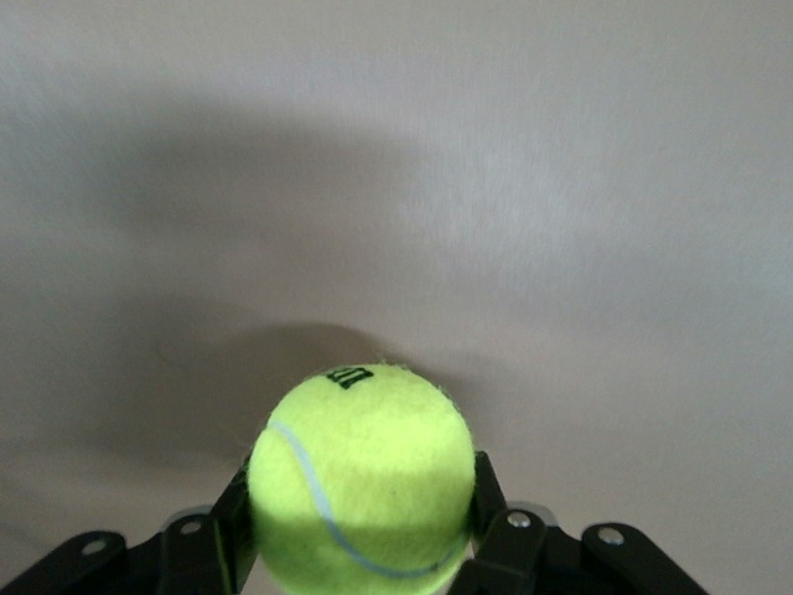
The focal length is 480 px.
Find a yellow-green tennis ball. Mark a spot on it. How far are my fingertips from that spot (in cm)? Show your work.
Where the fingertips would meet: at (367, 474), depth: about 16.4 cm
Yellow-green tennis ball: at (362, 465), depth: about 12.4 cm
Ahead = object depth - fingertip depth = 12.4 - 16.4 = -4.0 cm
Right of the fingertips: about 0.1 cm
Down from the fingertips: about -1.7 cm
Total distance = sqrt(ahead^2 + right^2 + down^2) = sqrt((-4.0)^2 + 0.1^2 + (-1.7)^2) = 4.3 cm
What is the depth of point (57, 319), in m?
0.163
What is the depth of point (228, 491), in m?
0.132
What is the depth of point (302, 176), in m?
0.159
